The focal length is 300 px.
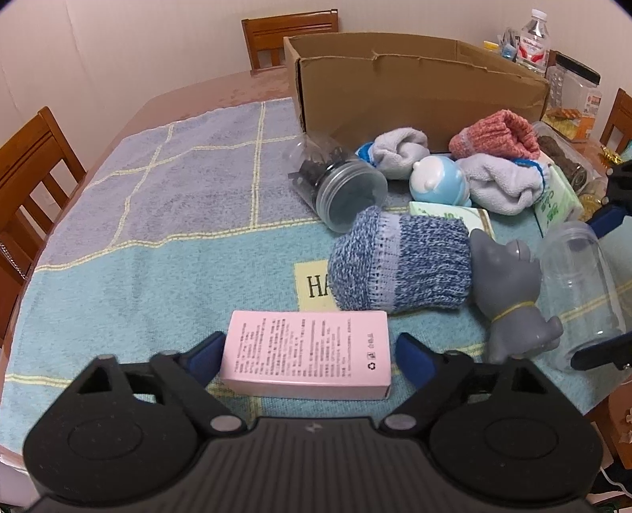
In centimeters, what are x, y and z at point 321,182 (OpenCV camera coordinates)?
(0.4, -5.0, 19.6)

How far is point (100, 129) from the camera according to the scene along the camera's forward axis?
1083mm

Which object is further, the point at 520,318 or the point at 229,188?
the point at 229,188

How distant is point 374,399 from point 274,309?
8.3cm

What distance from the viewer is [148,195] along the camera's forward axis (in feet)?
0.914

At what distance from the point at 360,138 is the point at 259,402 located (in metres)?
0.244

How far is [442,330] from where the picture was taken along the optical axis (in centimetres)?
16.1

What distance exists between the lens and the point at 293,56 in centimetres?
22.2

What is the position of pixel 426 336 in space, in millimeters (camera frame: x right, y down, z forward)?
(64, 46, 160)

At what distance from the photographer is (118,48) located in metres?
0.829

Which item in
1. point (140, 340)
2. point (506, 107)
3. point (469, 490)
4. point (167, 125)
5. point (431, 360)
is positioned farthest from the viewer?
point (167, 125)

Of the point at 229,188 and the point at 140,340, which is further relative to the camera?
the point at 229,188

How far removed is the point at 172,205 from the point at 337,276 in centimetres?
19.1

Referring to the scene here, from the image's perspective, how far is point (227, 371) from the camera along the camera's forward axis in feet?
0.410

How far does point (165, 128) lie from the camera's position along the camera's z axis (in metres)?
0.410

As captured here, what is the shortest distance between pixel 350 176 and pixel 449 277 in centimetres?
9.0

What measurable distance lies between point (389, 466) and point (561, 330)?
13.0cm

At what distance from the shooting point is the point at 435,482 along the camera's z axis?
39mm

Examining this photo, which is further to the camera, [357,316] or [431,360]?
[357,316]

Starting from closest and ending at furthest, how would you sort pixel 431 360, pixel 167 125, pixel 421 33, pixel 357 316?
pixel 431 360 → pixel 357 316 → pixel 167 125 → pixel 421 33

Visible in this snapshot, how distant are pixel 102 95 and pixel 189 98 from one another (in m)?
0.937

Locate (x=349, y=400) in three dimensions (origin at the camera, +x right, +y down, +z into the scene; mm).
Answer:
(16, 69, 131)

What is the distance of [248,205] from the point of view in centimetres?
25.1
